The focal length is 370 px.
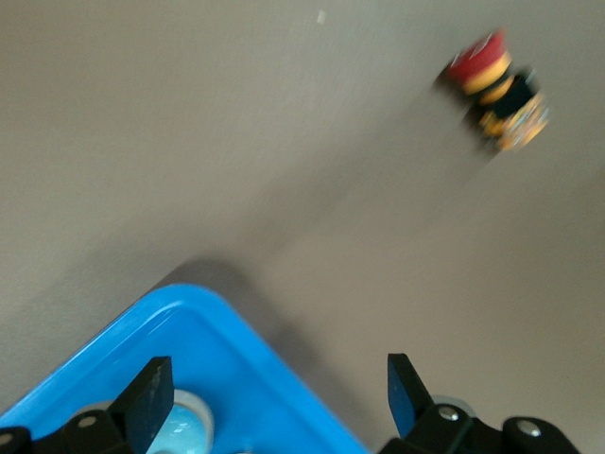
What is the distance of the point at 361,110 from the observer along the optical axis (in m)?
0.267

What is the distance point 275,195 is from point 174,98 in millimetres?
93

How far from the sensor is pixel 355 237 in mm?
279

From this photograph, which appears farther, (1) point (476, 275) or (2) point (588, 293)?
(2) point (588, 293)

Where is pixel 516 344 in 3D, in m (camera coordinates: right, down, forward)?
(0.187, 0.103, 0.320)

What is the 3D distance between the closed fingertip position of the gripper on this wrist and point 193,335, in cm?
12.3

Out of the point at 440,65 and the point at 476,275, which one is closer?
the point at 440,65

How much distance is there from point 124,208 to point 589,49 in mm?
380

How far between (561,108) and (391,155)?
0.154 metres

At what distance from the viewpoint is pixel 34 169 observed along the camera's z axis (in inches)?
9.17

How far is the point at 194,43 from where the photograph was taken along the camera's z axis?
24.1 cm

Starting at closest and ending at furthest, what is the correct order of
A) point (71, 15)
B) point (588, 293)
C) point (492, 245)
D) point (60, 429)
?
point (60, 429) < point (71, 15) < point (492, 245) < point (588, 293)

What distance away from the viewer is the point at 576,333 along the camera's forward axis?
330 millimetres

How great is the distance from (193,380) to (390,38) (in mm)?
289

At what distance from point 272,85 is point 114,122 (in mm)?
108

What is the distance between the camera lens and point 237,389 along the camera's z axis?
0.275 metres

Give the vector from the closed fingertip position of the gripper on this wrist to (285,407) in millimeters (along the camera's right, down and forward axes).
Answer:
(-4, 79, 120)

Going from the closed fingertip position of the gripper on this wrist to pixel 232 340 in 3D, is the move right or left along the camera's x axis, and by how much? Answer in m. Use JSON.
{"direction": "left", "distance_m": 0.037}

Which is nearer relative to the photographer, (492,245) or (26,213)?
(26,213)

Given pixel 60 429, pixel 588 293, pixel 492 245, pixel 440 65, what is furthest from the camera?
pixel 588 293

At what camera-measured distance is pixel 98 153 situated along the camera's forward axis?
239mm

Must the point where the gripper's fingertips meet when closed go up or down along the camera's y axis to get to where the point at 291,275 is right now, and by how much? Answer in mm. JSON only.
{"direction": "up", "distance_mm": 25}

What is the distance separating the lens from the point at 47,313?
24.5 centimetres

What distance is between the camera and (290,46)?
0.252m

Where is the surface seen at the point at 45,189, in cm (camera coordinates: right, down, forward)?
(-16.8, -2.5, 23.6)

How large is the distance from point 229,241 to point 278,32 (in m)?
0.149

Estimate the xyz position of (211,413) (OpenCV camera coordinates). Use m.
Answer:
(-0.070, 0.140, 0.274)
